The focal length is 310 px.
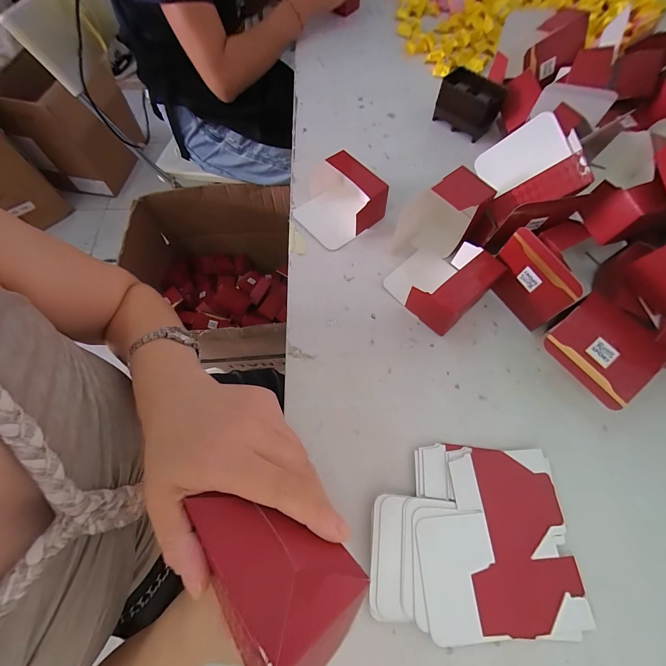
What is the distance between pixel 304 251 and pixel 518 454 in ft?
1.167

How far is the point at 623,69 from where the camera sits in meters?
0.449

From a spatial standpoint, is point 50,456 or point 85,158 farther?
point 85,158

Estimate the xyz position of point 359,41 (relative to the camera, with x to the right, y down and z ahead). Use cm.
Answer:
(5.6, -62.0, 65.9)

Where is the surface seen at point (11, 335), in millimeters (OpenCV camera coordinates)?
(-186, 1, 180)

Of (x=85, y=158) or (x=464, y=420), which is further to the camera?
(x=85, y=158)

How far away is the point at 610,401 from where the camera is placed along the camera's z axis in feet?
1.008

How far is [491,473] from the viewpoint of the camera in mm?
318

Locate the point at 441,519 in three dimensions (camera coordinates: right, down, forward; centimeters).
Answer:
(10.4, 17.9, 29.7)

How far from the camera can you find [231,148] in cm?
83.4

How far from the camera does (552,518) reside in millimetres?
301

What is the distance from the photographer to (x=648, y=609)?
0.275 m

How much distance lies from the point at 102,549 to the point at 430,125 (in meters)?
0.695

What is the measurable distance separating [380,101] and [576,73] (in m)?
0.292

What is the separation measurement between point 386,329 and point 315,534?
26.2 cm

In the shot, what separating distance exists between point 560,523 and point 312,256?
1.324 feet

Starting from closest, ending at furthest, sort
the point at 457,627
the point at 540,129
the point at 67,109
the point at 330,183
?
the point at 457,627 → the point at 540,129 → the point at 330,183 → the point at 67,109

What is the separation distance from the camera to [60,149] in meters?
1.262

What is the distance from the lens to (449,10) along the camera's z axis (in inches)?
26.33

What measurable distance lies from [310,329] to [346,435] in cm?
13.3

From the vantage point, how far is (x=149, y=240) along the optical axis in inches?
40.48

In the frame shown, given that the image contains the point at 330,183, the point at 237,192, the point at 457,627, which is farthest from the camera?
the point at 237,192
